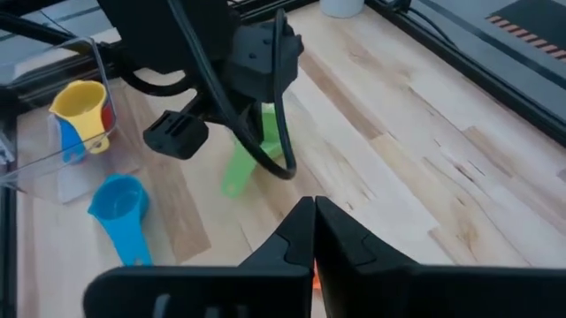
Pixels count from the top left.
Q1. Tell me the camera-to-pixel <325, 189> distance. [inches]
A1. 15.5

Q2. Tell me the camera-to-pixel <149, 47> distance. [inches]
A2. 6.3

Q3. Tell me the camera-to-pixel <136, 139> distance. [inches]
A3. 18.5

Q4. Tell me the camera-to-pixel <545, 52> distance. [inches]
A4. 68.1

